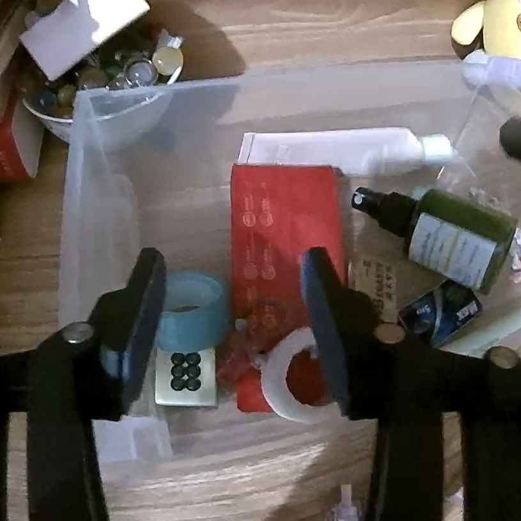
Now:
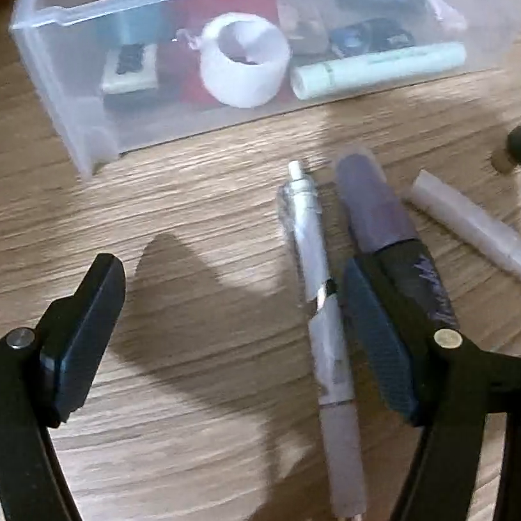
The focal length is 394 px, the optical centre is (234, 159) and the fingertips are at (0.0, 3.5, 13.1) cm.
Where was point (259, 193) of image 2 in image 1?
[308, 506]
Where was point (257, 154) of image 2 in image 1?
[310, 467]
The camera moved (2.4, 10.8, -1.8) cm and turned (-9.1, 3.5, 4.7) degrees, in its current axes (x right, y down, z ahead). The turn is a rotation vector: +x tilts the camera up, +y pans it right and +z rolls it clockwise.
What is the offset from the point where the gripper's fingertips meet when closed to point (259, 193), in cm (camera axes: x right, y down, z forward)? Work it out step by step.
Same point in image 1: (308, 506)
Lens distortion: too large to triangulate
Estimated depth ≈ 15.5 cm
Right of the camera = (x − centre x) × depth ÷ focal length = (259 − 234) × 15.5 ÷ 394 = 1.0 cm
Down from the camera = (y − centre y) × depth ÷ focal length = (193 − 159) × 15.5 ÷ 394 = 1.3 cm
Offset = (right, down, depth) − fingertips = (1.0, 1.3, 15.5) − (0.0, 3.5, 13.1) = (1.0, -2.2, 2.4) cm
Between the fingers? no
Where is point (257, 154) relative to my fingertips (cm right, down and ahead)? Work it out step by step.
Same point in image 1: (310, 467)
Lens distortion: too large to triangulate
Estimated depth ≈ 16.7 cm
Right of the camera = (x − centre x) × depth ÷ focal length = (257 − 234) × 16.7 ÷ 394 = 1.0 cm
Down from the camera = (y − centre y) × depth ÷ focal length = (154 − 159) × 16.7 ÷ 394 = -0.2 cm
Offset = (right, down, depth) − fingertips = (1.0, -0.2, 16.7) − (0.0, 3.5, 13.1) = (1.0, -3.7, 3.6) cm
Between the fingers? no
